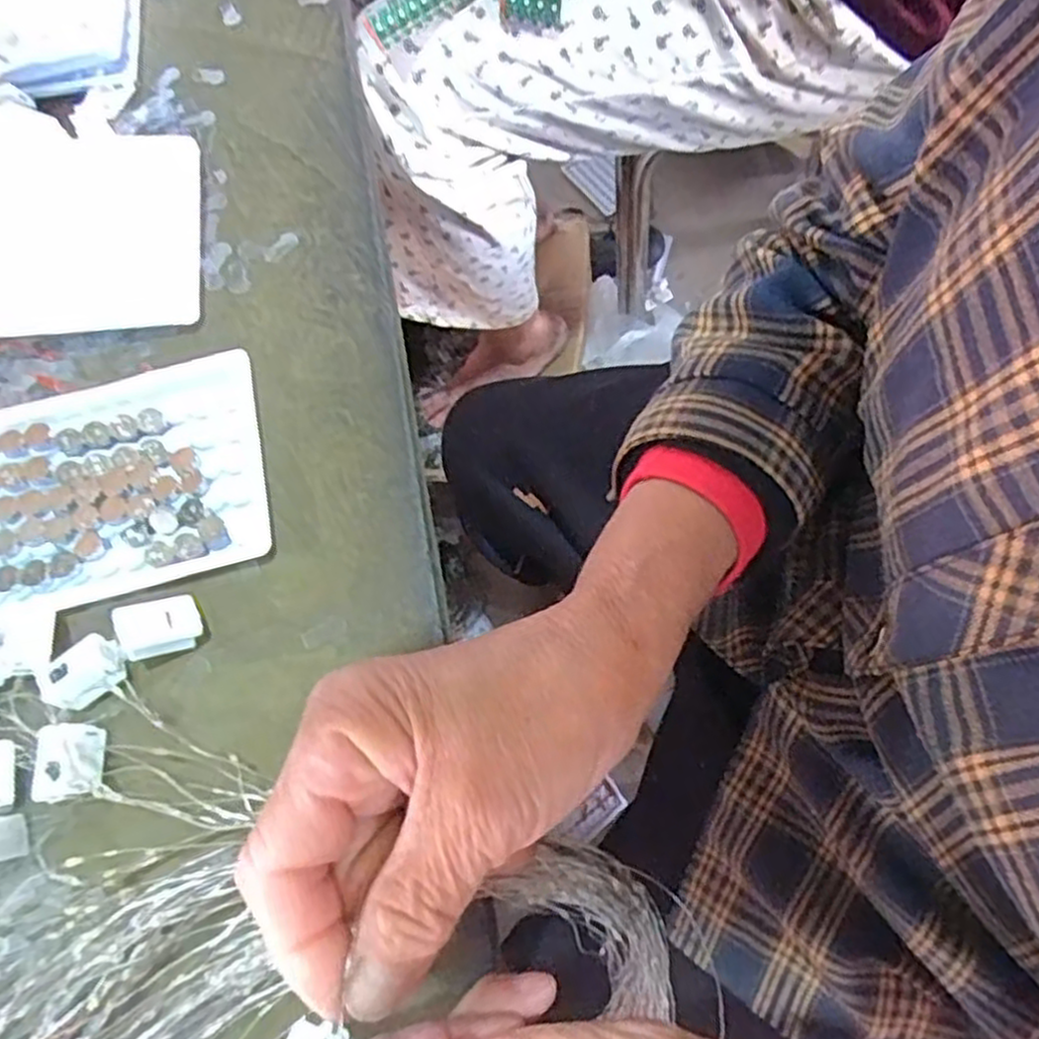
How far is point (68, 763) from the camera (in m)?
0.270
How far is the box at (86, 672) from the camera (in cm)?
28.6
